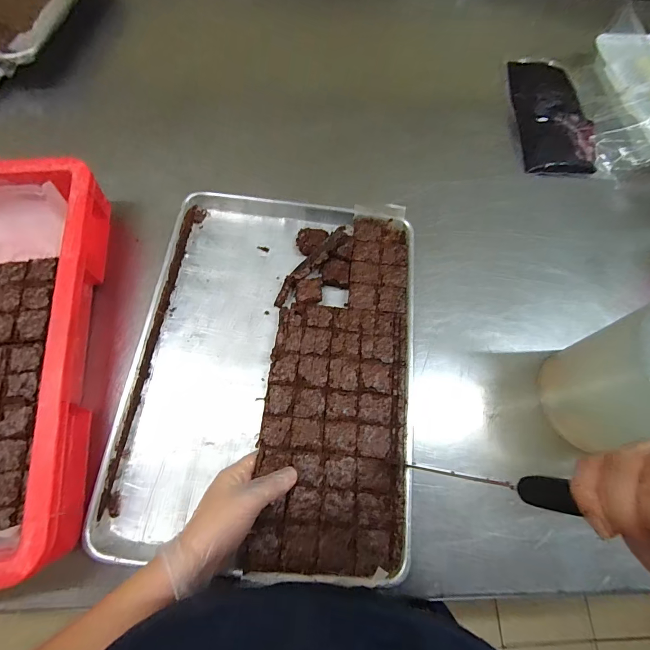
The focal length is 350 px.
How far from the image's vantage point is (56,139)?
57.4 cm

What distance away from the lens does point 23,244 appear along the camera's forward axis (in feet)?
1.539

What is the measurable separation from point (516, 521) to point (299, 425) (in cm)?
26.0

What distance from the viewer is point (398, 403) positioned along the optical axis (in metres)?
0.411

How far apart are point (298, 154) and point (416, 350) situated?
36.5 cm

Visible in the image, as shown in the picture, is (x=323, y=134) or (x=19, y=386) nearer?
(x=19, y=386)

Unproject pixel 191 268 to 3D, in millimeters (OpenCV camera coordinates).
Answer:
(-178, -75, 473)

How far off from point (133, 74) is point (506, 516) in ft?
2.814

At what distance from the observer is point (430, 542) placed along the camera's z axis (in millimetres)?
385

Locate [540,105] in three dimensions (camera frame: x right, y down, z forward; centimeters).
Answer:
(38.1, -38.8, 62.7)

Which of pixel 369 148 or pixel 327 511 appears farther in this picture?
pixel 369 148

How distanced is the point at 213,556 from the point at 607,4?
3.298 feet

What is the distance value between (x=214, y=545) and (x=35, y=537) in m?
0.152

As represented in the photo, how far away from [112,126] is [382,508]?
0.688 m

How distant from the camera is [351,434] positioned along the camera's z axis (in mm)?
396

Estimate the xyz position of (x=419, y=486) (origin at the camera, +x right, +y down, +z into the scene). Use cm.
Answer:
(10.7, 18.3, 40.1)

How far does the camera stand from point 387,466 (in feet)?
1.262

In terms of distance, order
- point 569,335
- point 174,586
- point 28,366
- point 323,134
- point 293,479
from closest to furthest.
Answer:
point 174,586
point 293,479
point 28,366
point 569,335
point 323,134

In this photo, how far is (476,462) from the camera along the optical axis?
1.326 ft

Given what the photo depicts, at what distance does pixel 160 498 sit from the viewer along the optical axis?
37.7 centimetres

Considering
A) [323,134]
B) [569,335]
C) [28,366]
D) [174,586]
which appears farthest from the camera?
[323,134]

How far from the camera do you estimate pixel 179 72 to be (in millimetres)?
612

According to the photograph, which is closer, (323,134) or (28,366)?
(28,366)
